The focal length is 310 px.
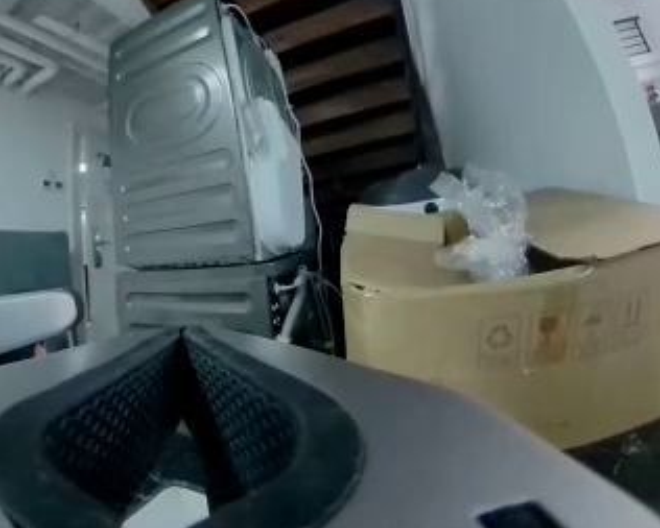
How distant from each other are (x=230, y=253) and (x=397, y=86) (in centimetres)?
165.4

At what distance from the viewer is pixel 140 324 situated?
83.2 centimetres

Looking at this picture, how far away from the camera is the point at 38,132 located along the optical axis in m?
1.492

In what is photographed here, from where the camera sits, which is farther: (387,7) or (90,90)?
(90,90)

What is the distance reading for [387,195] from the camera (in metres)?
1.337

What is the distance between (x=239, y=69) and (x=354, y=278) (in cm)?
64.5

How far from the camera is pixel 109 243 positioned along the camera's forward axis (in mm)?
2234

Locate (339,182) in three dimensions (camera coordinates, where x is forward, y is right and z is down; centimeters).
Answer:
(246.4, 9.0, -60.9)

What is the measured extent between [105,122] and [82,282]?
1515mm

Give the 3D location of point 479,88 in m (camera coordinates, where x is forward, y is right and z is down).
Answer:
(1.262, 0.681, -0.673)

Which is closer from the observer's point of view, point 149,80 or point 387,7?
point 149,80

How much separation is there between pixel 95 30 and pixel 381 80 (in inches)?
78.72

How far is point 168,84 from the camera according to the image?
725 millimetres

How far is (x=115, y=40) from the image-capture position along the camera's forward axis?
0.725 meters

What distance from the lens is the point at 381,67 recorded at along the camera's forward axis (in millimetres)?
1699

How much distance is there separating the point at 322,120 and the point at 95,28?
1735mm

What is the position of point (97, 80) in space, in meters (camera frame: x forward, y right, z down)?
(1.705, -1.747, -1.400)

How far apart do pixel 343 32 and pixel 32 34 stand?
1852 millimetres

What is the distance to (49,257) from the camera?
154.5cm

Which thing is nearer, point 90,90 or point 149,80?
point 149,80

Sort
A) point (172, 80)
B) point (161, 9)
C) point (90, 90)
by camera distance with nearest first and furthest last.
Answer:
point (172, 80), point (161, 9), point (90, 90)

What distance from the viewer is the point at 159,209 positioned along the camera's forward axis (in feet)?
2.547

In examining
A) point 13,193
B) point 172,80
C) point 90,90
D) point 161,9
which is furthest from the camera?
point 90,90
